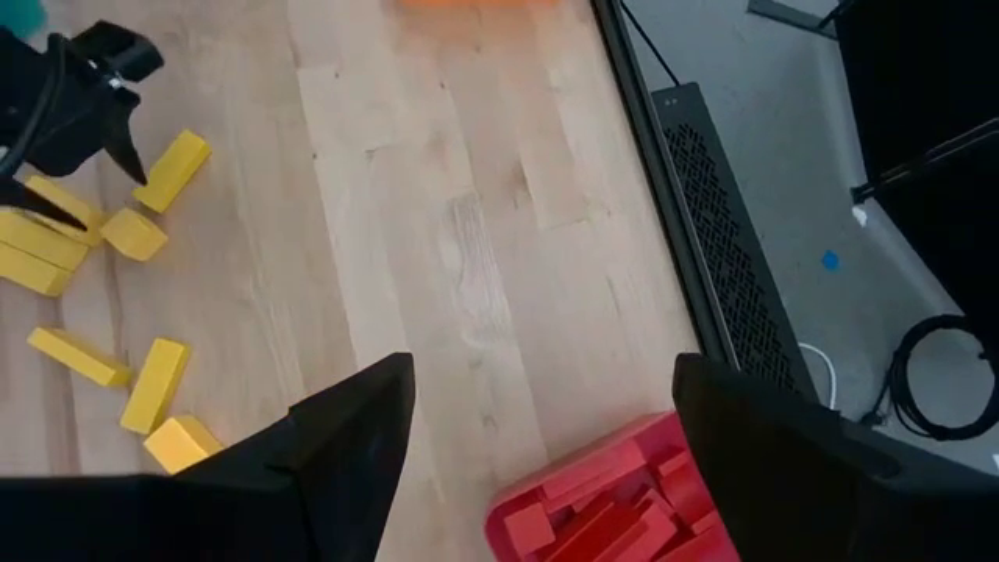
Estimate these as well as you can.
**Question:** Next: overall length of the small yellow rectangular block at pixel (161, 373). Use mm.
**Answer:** Somewhere around 76mm.

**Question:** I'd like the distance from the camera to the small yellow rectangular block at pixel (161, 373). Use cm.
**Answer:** It's about 41.3cm away.

